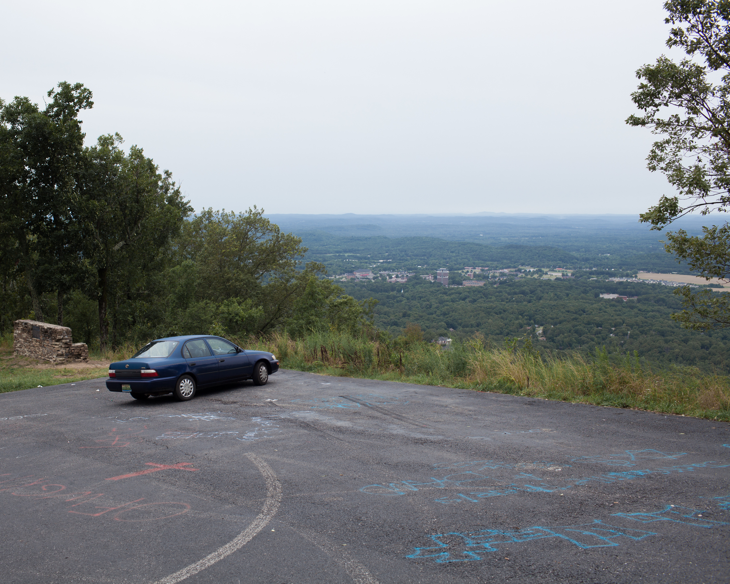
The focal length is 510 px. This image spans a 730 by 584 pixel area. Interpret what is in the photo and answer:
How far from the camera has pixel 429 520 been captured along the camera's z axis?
15.3ft

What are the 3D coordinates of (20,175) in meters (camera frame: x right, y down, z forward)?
(-16.65, -5.65, 24.39)

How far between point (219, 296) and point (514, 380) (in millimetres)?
29652

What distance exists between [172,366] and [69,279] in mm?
18045

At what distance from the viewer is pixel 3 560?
4090 millimetres

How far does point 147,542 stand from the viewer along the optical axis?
4344mm

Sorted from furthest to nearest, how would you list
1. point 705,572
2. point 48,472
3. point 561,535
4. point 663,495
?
point 48,472, point 663,495, point 561,535, point 705,572

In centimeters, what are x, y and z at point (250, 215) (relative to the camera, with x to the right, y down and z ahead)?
(-966, -648, 4269)

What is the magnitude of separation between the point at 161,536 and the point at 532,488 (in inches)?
145

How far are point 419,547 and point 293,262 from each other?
40.3m

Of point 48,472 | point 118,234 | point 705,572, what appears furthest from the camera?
point 118,234

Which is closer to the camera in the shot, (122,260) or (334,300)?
(122,260)

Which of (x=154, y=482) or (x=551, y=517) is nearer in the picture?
(x=551, y=517)

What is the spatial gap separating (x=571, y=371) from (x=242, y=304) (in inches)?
942

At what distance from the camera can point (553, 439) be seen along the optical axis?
731 centimetres

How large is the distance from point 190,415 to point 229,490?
439cm

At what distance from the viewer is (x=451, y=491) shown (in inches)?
211

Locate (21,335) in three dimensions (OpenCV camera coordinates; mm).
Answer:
(-13443, 1710, 19781)

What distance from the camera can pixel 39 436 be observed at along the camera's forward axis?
830 cm

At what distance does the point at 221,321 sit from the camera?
27922mm

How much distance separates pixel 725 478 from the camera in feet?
18.1

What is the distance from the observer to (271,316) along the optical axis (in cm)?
4294

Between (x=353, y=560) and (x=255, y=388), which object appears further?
(x=255, y=388)
